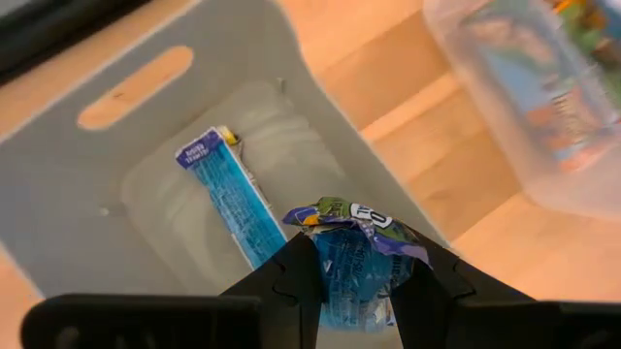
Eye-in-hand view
Need the farther of the blue granola bar seen at (351, 254) and pixel (260, 73) from the camera.
pixel (260, 73)
Is pixel (422, 315) more distant from the camera than 20 cm? True or false?
false
Estimate the distance between the camera and pixel (606, 269). Answer in cm.
~21.6 cm
What is the direct line distance between pixel (260, 73) and pixel (22, 140)? Answer in cm.
~12.1 cm
Between pixel (251, 144) and pixel (418, 244), what's closest to the camera?
pixel (418, 244)
delta depth pixel (22, 140) vs pixel (397, 260)? Answer in cm.
~3.2 cm
Measure pixel (418, 244) to the blue granola bar seen at (351, 254), straight line. Answer in cm.
~1.8 cm
